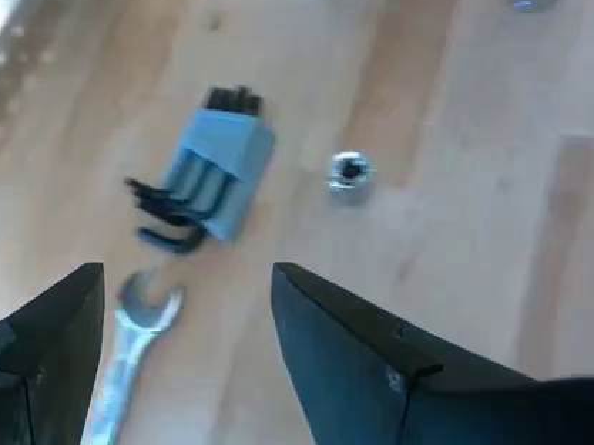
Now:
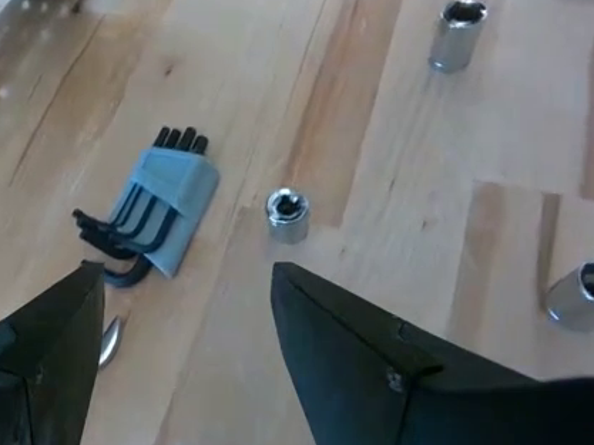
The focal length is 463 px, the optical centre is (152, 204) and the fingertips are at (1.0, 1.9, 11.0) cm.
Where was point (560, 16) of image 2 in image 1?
out of view
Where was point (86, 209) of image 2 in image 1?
[138, 176]
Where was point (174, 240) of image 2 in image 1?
[232, 206]
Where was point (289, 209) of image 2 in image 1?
[350, 173]
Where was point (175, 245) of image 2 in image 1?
[233, 210]
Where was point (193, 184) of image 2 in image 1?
[248, 147]
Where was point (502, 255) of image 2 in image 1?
[591, 214]
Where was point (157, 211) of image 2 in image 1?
[212, 176]
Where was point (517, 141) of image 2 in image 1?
out of view
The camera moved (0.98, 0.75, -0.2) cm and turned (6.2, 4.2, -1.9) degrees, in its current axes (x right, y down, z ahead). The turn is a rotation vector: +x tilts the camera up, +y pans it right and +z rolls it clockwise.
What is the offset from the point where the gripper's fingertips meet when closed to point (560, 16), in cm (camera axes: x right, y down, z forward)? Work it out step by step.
In image 1: out of view, so can't triangulate
Depth ≈ 20.5 cm
Right of the camera ≈ 18.3 cm
Down from the camera ≈ -8.5 cm
From the fingertips = (right, down, depth) − fingertips = (18.3, -8.5, 20.5) − (1.0, 1.9, 11.0) = (17.3, -10.4, 9.5) cm
Is that point where the fingertips would close? no
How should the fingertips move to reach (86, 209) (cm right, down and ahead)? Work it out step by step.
In image 1: (138, 176)
Lens distortion: small
Without the rotation = (138, 176) rotated by (-6.2, -4.2, 1.9) degrees = (104, 225)
Disparity in x = 104 − 86 = 18 px
Pixels from centre = 104 − 152 = -48 px
Depth = (focal length × move right − pixels from centre × move ahead) ÷ disparity = (463 × 0.98 − (-48) × (-0.2)) ÷ 18 = (453.74 − 9.6) ÷ 18 = 444.14 ÷ 18 = 24.7 cm
Right of the camera = (x − centre x) × depth ÷ focal length = (86 − 152) × 24.7 ÷ 463 = -3.5 cm
Down from the camera = (y − centre y) × depth ÷ focal length = (209 − 204) × 24.7 ÷ 463 = 0.3 cm
From the fingertips = (right, down, depth) − fingertips = (-3.5, 0.3, 24.7) − (1.0, 1.9, 11.0) = (-4.5, -1.6, 13.7) cm
Is that point where the fingertips would close? no
